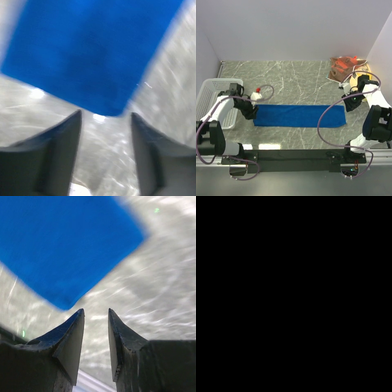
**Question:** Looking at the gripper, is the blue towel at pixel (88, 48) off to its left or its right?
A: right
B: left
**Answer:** B

